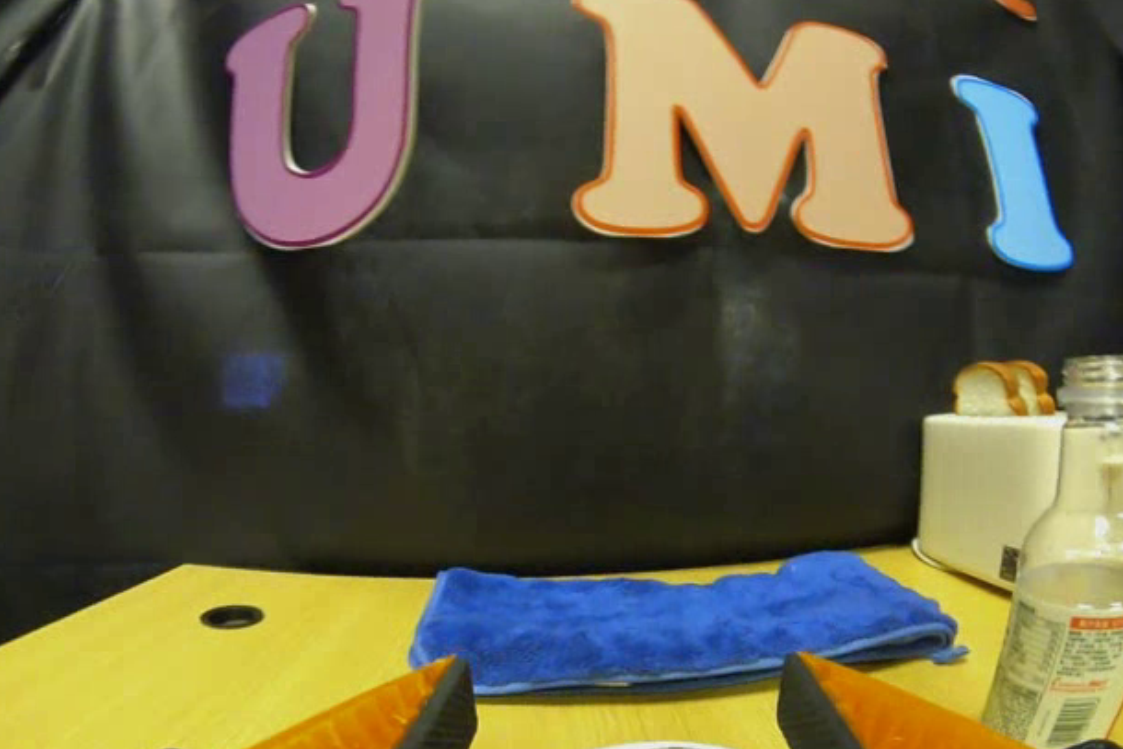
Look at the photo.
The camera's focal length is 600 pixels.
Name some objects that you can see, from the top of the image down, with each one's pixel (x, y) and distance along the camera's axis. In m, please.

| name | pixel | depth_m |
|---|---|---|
| blue letter I | [1024, 232] | 0.539 |
| bread slice | [1020, 387] | 0.419 |
| white toaster | [985, 481] | 0.425 |
| blue towel | [516, 635] | 0.302 |

